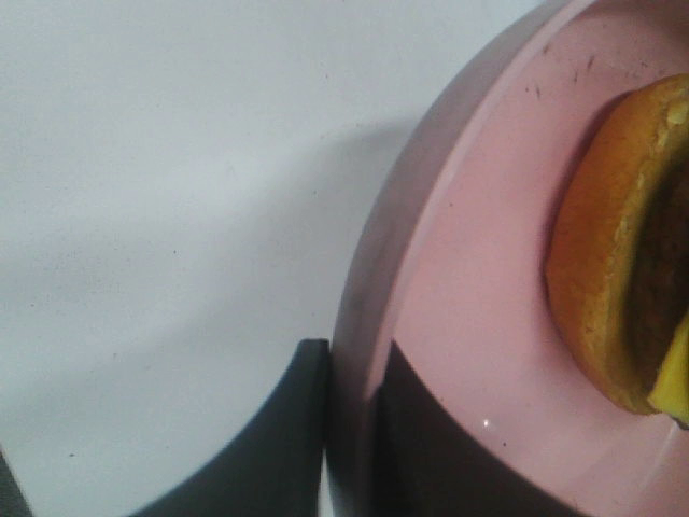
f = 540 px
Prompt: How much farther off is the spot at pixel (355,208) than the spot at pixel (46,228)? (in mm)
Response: 83

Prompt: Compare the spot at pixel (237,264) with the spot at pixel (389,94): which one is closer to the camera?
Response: spot at pixel (237,264)

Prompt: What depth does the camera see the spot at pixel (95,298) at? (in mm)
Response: 217

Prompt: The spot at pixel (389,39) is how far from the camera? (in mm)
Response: 284

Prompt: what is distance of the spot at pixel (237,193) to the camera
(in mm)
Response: 246

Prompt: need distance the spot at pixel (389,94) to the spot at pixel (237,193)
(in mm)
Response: 103

